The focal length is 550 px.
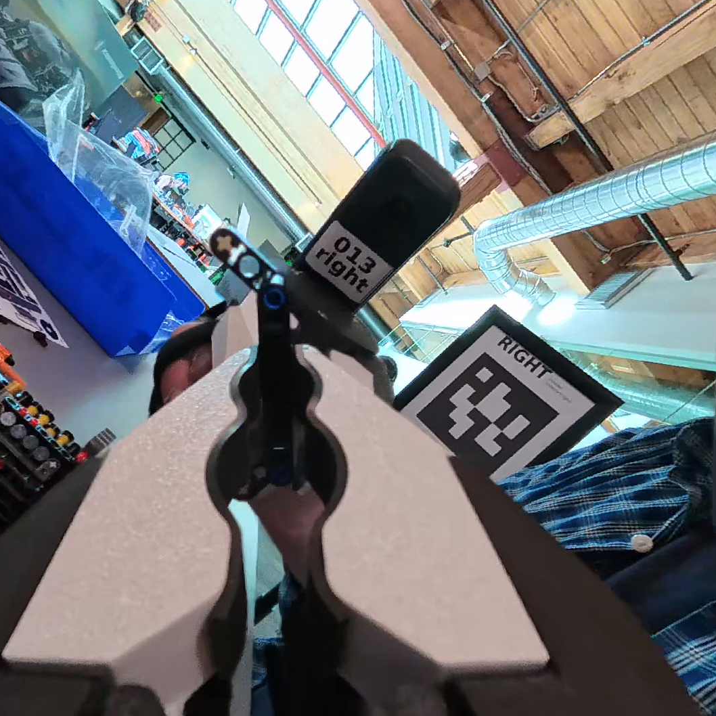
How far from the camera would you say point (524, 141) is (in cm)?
450.4

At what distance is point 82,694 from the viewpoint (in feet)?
0.173

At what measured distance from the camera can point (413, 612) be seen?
6.7 centimetres

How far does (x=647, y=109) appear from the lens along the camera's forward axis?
3844 millimetres

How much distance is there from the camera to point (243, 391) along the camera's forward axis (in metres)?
0.115

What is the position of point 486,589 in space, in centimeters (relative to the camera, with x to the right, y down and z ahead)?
(1.6, 3.1, 7.2)

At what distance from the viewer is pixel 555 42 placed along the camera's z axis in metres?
4.042

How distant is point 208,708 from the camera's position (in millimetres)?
270

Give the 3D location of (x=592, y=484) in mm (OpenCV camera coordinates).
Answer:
(166, 98, 422)

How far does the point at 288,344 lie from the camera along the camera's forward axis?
131 mm

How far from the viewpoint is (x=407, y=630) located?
65 millimetres

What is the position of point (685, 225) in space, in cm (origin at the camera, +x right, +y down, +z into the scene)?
(221.2, -86.6, 429.7)
